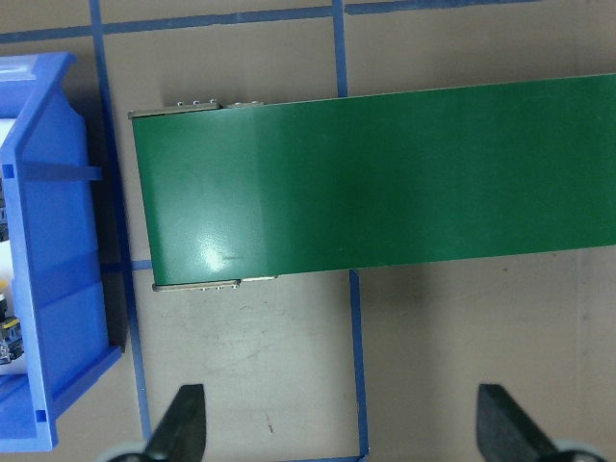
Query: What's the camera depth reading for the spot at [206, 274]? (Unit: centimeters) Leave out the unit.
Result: 40.2
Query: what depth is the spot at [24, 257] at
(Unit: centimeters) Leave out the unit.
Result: 33.1
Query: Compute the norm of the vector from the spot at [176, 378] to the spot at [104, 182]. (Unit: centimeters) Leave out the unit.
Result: 22.3
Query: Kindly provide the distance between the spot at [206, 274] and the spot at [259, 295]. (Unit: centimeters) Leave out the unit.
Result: 8.8
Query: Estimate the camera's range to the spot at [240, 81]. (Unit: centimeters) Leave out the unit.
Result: 44.8
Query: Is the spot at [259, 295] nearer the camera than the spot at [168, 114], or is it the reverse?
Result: spot at [168, 114]
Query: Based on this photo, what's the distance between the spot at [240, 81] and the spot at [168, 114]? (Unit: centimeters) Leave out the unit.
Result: 9.6
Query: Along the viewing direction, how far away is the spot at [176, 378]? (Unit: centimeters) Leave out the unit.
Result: 48.7
